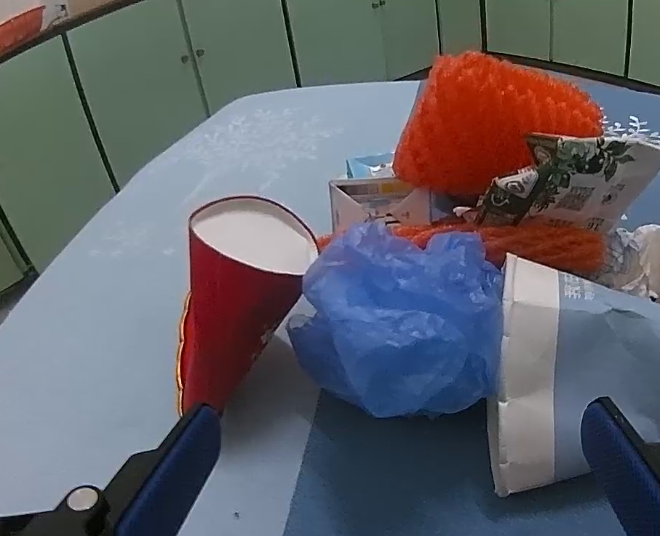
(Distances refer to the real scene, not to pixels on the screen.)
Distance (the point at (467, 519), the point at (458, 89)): 163 mm
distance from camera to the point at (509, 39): 2219 mm
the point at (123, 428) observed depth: 200 mm
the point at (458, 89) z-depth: 161 mm
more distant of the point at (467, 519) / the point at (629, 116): the point at (629, 116)
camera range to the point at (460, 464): 153 mm
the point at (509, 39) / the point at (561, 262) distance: 2619 mm
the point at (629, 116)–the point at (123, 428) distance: 507 mm
